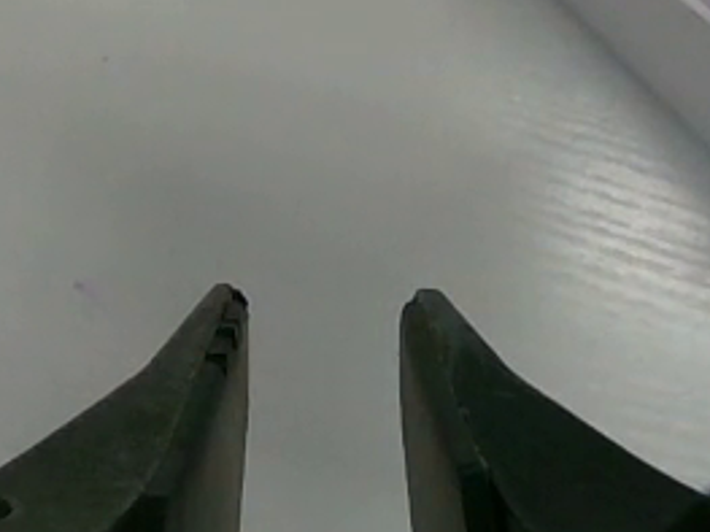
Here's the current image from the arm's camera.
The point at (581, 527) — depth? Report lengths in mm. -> 71mm
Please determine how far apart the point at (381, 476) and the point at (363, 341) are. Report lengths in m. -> 0.039m
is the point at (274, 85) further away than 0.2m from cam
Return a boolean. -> true
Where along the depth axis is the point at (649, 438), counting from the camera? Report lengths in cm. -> 30.3cm
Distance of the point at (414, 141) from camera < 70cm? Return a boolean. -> true
